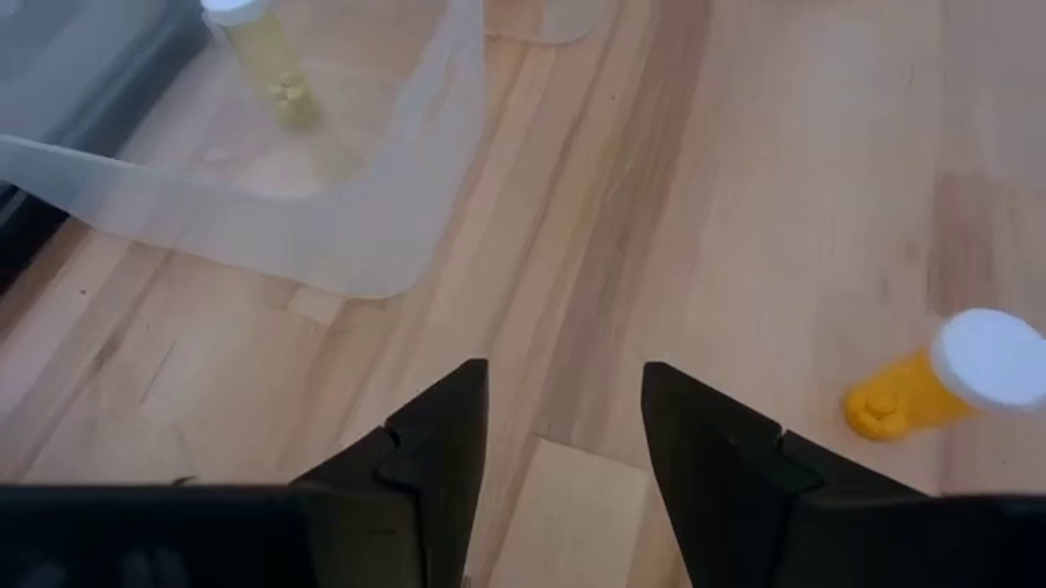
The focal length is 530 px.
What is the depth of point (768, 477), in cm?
6.2
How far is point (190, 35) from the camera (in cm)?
29.2
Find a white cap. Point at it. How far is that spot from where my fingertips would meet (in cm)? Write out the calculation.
Where the fingertips would meet: pixel (575, 392), depth ≈ 11.0 cm
White cap: pixel (989, 348), depth ≈ 13.8 cm
Ahead = object depth - fingertip depth = 13.8 - 11.0 = 2.8 cm
Right of the fingertips ≈ 11.2 cm
Down from the fingertips ≈ -0.6 cm
Distance = √(ahead² + right² + down²) = √(2.8² + 11.2² + (-0.6)²) = 11.6 cm
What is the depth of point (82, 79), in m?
0.246
